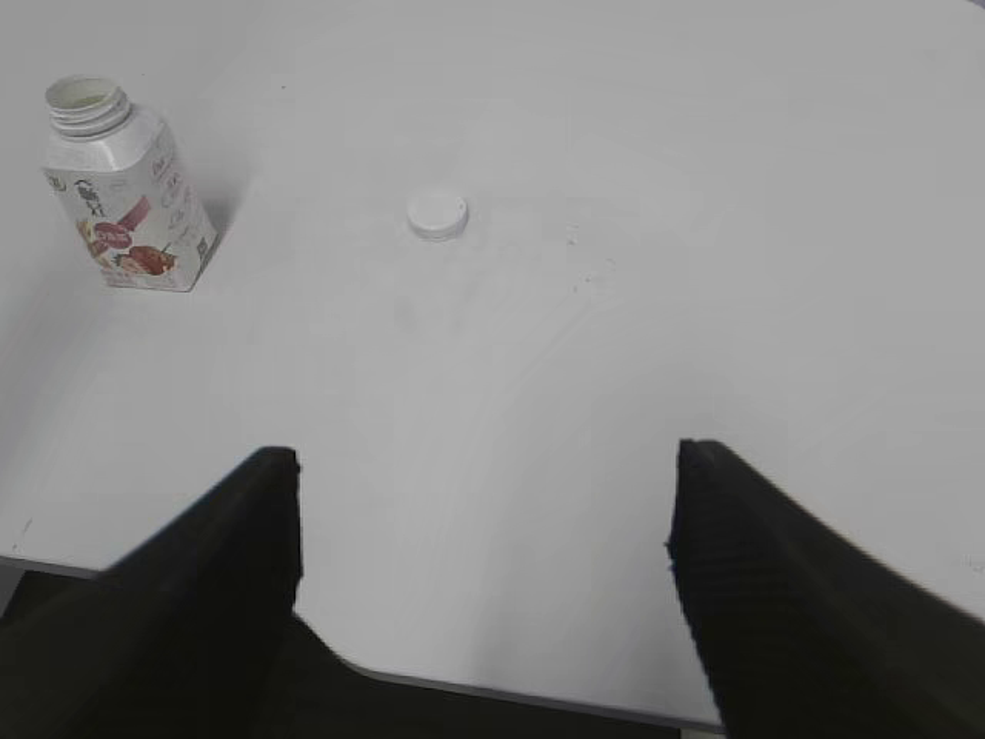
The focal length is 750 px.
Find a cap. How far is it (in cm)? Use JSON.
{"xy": [437, 214], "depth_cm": 48.9}
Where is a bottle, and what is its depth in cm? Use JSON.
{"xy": [123, 191], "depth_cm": 40.3}
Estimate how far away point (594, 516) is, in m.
0.364
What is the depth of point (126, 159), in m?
0.393
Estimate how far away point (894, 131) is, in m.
0.525
